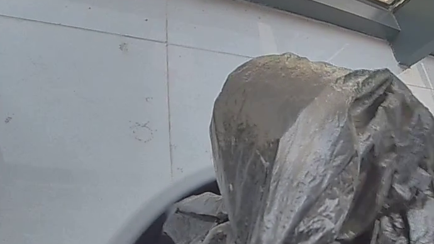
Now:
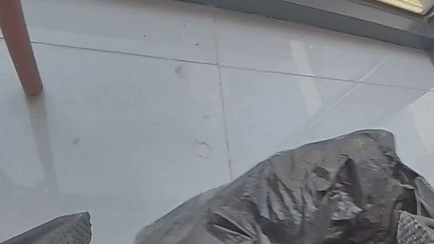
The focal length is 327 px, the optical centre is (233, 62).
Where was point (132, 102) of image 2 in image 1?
[77, 79]
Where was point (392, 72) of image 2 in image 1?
[353, 61]
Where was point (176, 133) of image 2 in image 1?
[121, 113]
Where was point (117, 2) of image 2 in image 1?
out of view
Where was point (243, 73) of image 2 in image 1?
[197, 53]
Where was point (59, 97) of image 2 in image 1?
out of view
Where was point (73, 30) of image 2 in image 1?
out of view
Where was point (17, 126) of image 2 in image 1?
out of view
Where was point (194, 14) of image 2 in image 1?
out of view
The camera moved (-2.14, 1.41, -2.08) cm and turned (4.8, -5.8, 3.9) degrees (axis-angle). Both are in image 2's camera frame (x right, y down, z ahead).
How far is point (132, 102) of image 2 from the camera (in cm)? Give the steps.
In image 1: (77, 79)
Lens distortion: too large to triangulate
Depth by eye: about 45.9 cm
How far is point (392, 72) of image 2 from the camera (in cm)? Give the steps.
In image 1: (353, 61)
Lens distortion: too large to triangulate
Depth by eye: about 74.4 cm
